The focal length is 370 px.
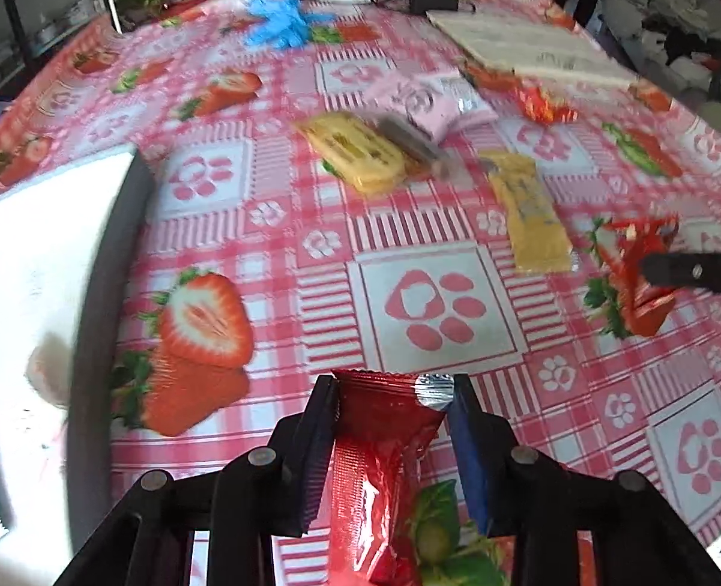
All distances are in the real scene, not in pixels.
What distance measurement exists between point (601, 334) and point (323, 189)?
0.18 metres

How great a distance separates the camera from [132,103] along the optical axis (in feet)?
0.96

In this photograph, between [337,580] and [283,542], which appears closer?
[337,580]

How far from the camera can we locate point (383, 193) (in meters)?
0.21

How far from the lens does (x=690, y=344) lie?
154mm

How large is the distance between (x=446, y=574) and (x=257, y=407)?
0.341ft

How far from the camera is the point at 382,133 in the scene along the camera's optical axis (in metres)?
0.22

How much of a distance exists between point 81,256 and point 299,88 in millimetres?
217

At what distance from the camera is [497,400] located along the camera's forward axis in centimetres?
14.8

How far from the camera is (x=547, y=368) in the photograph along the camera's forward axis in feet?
0.50

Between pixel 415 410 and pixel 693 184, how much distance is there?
345mm

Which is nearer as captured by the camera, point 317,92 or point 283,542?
point 283,542

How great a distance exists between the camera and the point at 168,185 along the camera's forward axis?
0.719ft

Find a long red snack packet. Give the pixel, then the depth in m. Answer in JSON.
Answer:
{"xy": [382, 484], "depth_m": 0.100}

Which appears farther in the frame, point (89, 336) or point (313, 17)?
point (313, 17)

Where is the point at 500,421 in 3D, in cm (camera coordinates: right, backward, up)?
(3.7, -8.9, -3.4)

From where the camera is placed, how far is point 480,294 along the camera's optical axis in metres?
0.17

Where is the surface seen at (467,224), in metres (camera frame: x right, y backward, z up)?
(0.060, -0.198, 0.039)
